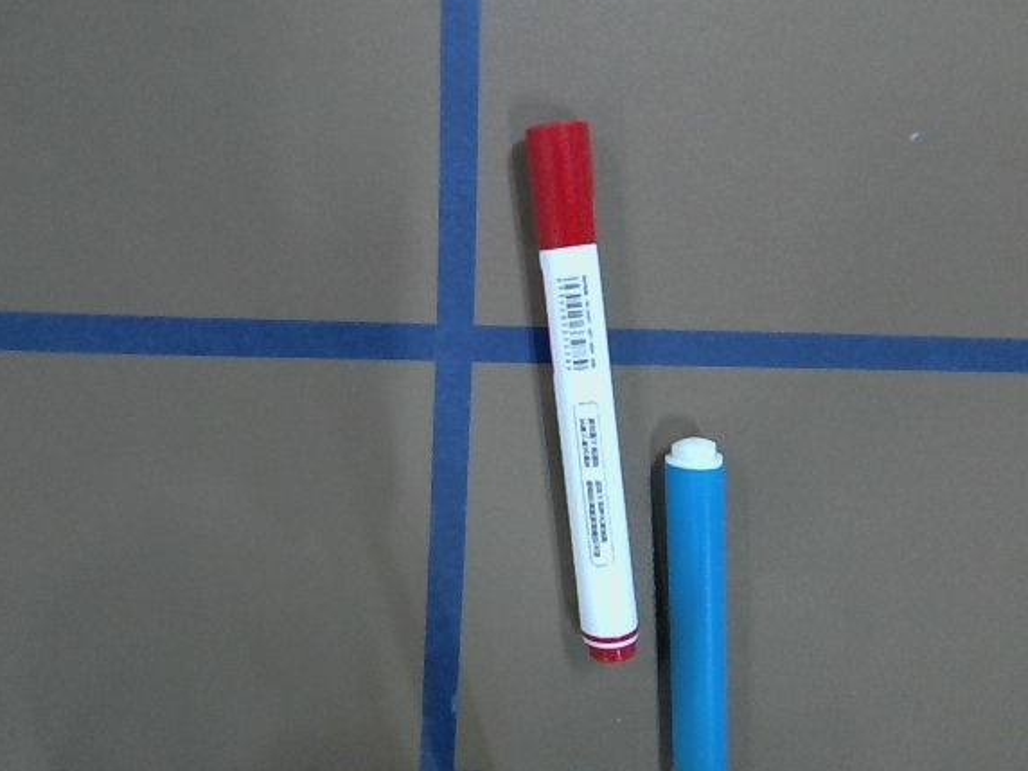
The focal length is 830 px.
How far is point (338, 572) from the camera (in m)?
0.225
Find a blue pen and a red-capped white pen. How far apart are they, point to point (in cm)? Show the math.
Blue pen: at (694, 626), depth ≈ 22.7 cm
Red-capped white pen: at (583, 394), depth ≈ 21.2 cm
Offset in the image plane ≈ 7.2 cm
Depth offset = 22.7 − 21.2 = 1.5 cm
Distance = √(offset in the image plane² + depth offset²) = √(7.2² + 1.5²) = 7.4 cm
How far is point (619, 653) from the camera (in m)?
0.223
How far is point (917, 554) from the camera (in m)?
0.244
